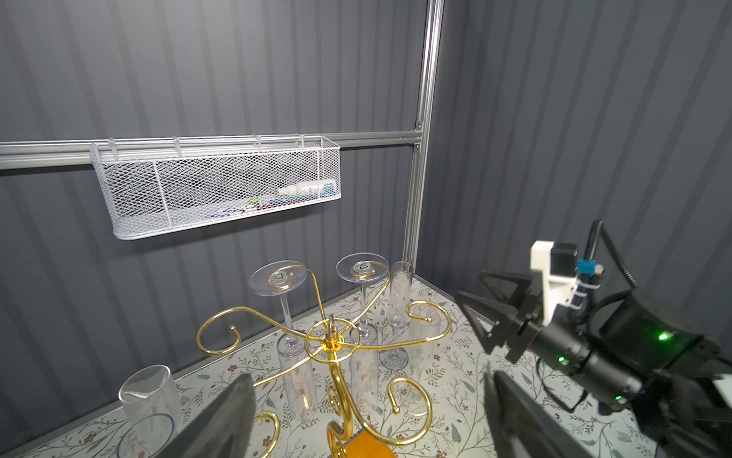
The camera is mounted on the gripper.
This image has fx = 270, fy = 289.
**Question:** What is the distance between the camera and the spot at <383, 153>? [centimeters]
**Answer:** 83.0

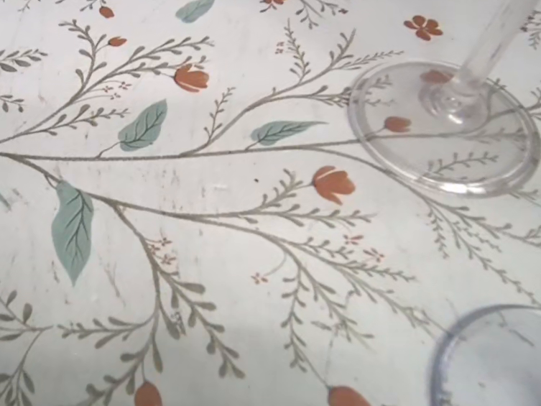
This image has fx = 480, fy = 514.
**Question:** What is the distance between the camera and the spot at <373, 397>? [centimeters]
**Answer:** 15.7

